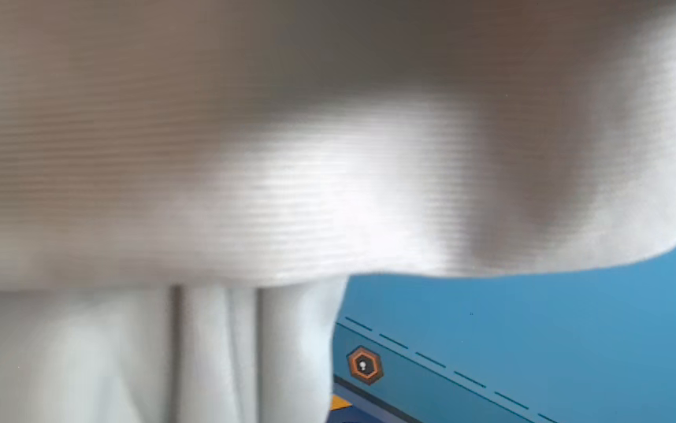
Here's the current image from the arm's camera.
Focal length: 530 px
Is the distance from the camera to the point at x=320, y=398 greater than the distance to the point at x=625, y=388?
no

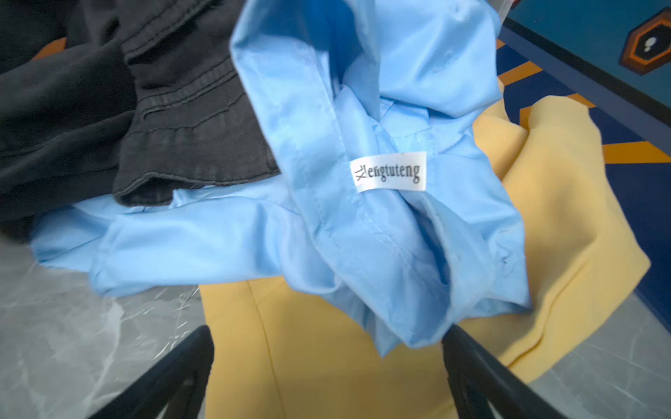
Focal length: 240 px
Is the distance from the camera to the point at x=447, y=132 greater than the distance to the point at x=555, y=129?
no

